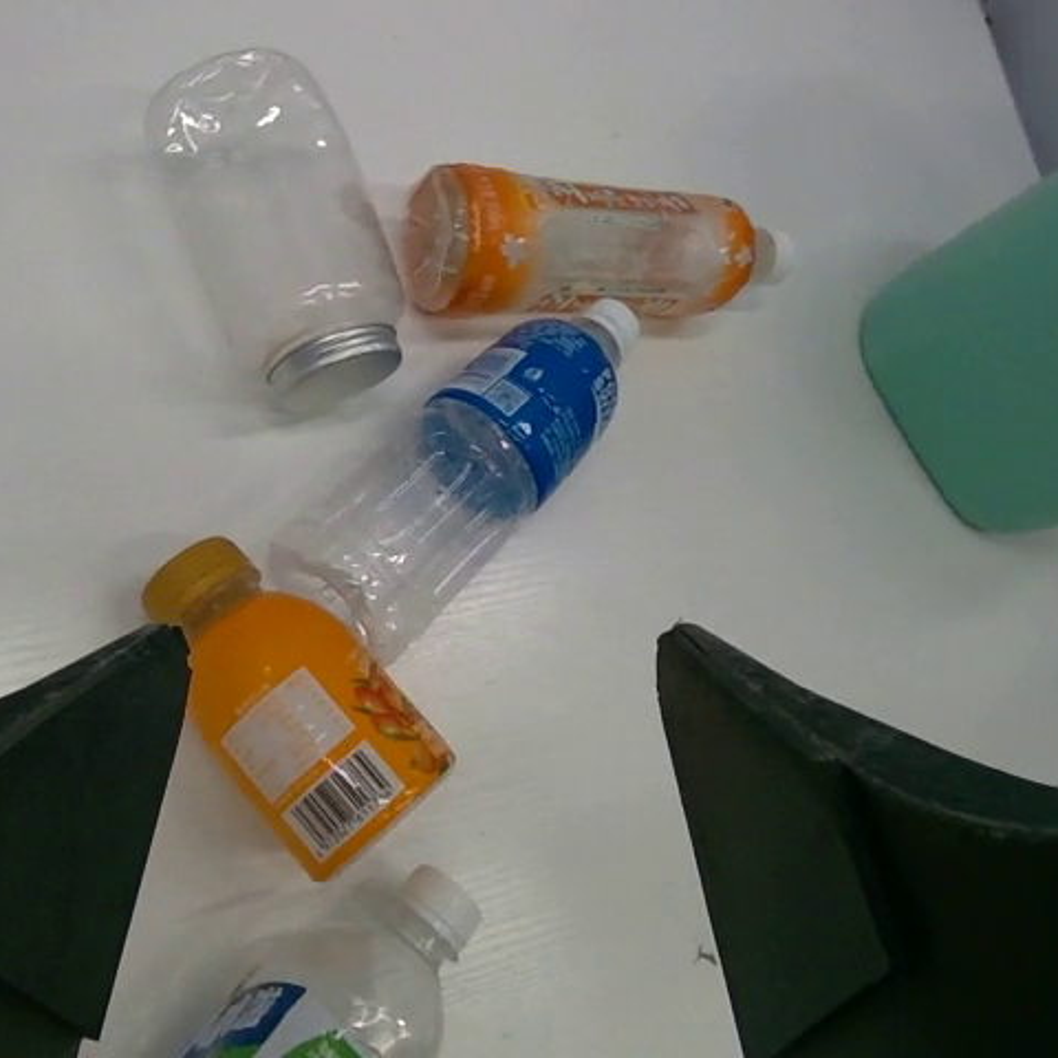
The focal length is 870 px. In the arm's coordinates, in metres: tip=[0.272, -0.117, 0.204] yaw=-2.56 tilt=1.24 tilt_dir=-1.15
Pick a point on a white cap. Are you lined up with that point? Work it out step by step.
White cap: at (446, 909)
Spot straight below the gripper: (249, 718)
Error right in the picture ≈ 0.074 m
Error up in the picture ≈ -0.059 m
Picture right, in the arm's axes = (cos(yaw), sin(yaw)) = (cos(-2.56), sin(-2.56)) = (-0.836, -0.549)
Picture up, in the arm's axes = (-sin(yaw), cos(yaw)) = (0.549, -0.836)
Move = error right × picture right + error up × picture up = 0.074 × (-0.836, -0.549) + (-0.059) × (0.549, -0.836) = (-0.094, 0.009) m
New position = tip + move = (0.272, -0.117) + (-0.094, 0.009) = (0.178, -0.108) m
Distance to move = √((-0.094)² + 0.009²) = 0.094 m
Lined up (within 0.02 m)? 0.094 ≥ 0.02, so no
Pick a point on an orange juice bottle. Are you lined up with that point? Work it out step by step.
Orange juice bottle: at (309, 726)
Spot straight below the gripper: (249, 718)
Error right in the picture ≈ 0.017 m
Error up in the picture ≈ -0.002 m
Picture right, in the arm's axes = (cos(yaw), sin(yaw)) = (cos(-2.56), sin(-2.56)) = (-0.836, -0.549)
Picture up, in the arm's axes = (-sin(yaw), cos(yaw)) = (0.549, -0.836)
Move = error right × picture right + error up × picture up = 0.017 × (-0.836, -0.549) + (-0.002) × (0.549, -0.836) = (-0.015, -0.008) m
New position = tip + move = (0.272, -0.117) + (-0.015, -0.008) = (0.257, -0.125) m
Distance to move = √((-0.015)² + (-0.008)²) = 0.017 m
Lined up (within 0.02 m)? 0.017 < 0.02, so yes
